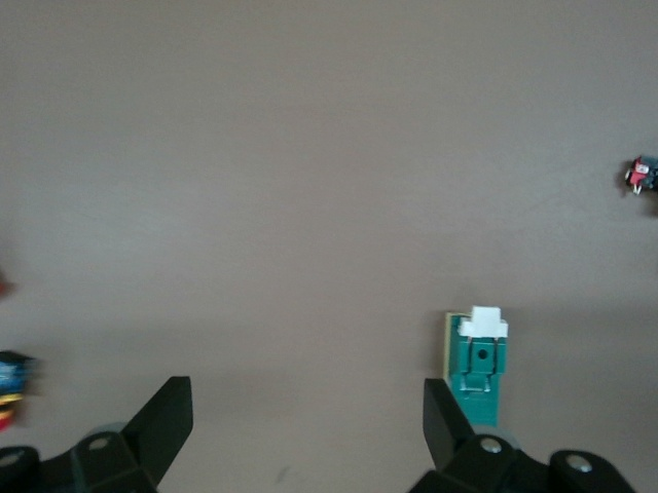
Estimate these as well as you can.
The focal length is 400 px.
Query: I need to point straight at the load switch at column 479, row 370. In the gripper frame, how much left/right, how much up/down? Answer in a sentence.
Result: The sideways and vertical offset from the gripper's axis to the load switch at column 479, row 370 is 14.1 cm to the right and 6.0 cm down.
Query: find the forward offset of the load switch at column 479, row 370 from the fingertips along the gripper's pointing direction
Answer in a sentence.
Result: The fingertips would come level with the load switch at column 479, row 370 after a forward move of 18.3 cm.
